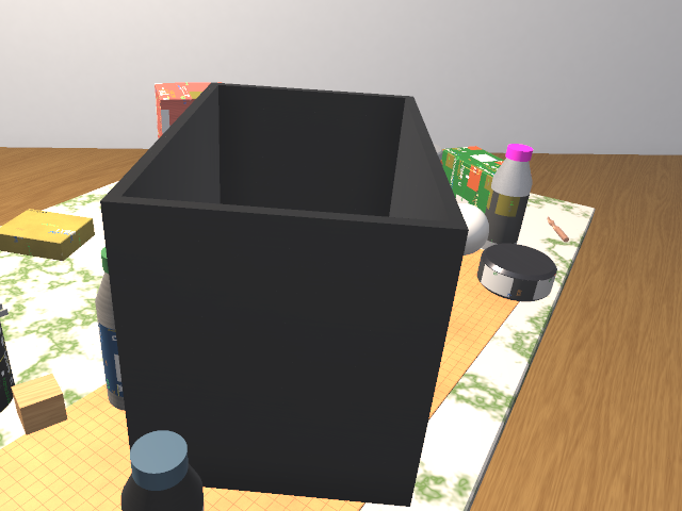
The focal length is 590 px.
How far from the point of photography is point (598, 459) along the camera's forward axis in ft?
5.413

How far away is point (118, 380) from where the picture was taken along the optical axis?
1.514ft

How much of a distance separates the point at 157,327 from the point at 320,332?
0.100 meters

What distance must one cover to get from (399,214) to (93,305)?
0.333 meters

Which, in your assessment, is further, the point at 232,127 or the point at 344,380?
the point at 232,127

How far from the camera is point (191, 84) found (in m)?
0.650

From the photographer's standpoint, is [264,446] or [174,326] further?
[264,446]

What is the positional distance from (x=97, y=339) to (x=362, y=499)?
301mm

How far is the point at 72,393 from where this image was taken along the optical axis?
49.1 cm

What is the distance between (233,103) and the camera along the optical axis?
0.579m

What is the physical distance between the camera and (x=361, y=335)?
354mm

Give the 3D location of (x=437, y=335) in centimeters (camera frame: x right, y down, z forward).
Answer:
(5.7, 4.8, 35.3)

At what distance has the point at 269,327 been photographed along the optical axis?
352mm

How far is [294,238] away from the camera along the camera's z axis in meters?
0.324

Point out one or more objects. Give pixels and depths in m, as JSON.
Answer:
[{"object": "block", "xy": [39, 404], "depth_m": 0.439}, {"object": "box", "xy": [44, 234], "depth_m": 0.681}, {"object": "can", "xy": [517, 272], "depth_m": 0.674}, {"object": "bottle", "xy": [509, 196], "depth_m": 0.748}]

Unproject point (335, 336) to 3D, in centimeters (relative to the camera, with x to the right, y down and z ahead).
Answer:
(-0.4, 4.9, 35.5)

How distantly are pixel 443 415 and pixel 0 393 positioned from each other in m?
0.366

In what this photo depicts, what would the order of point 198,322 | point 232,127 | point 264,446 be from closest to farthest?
point 198,322
point 264,446
point 232,127
